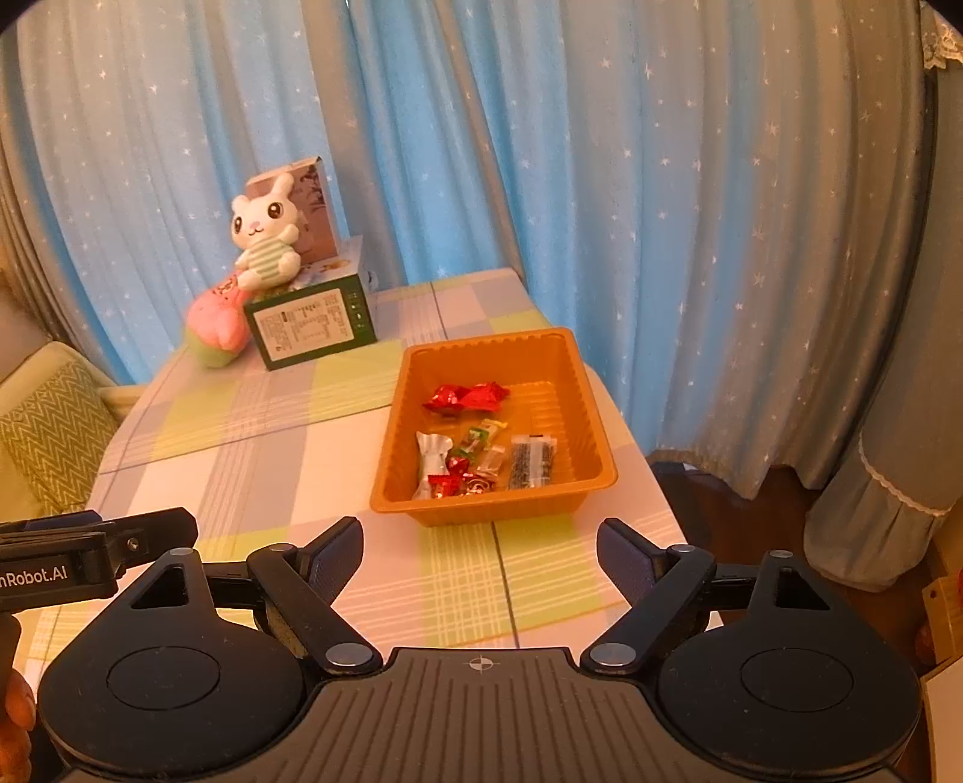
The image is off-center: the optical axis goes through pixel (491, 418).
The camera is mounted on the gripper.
Query: With the camera at the origin and axes x forward, y left, z up, what are the coordinates of the bunny plush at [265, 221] in inches?
Result: (24.1, 13.5, 12.3)
